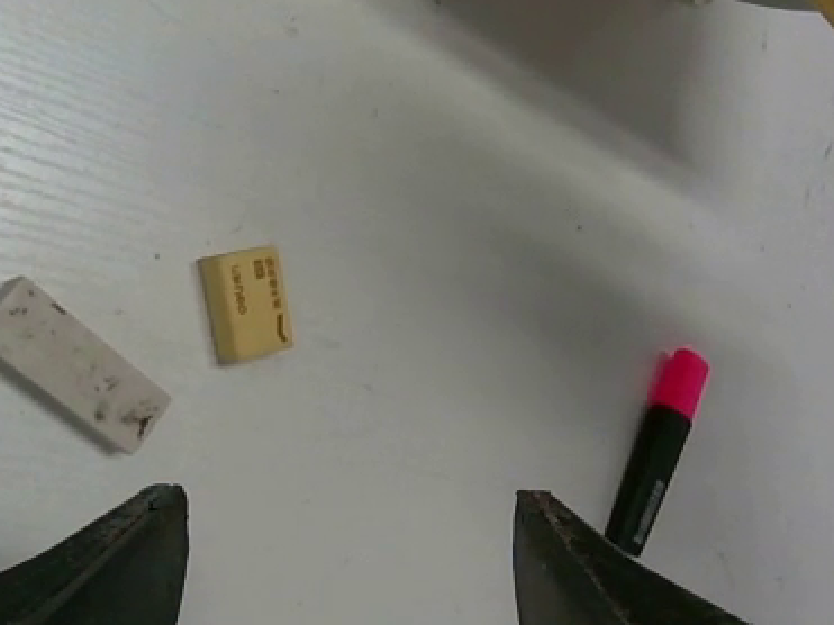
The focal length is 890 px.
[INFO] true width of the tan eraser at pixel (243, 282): 24 mm
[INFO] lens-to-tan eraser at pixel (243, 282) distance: 266 mm
